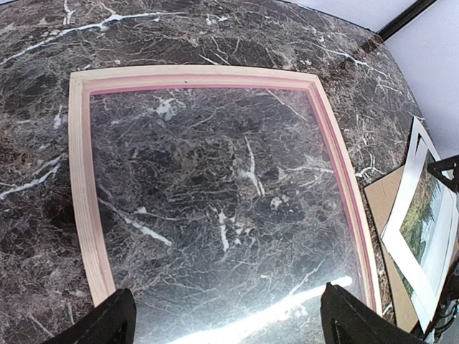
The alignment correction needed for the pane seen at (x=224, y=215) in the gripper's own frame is 0.1 inches to the left and 2.0 inches down.
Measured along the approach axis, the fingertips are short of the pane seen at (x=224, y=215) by 5.7 inches.
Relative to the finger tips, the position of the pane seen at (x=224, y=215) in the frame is higher.
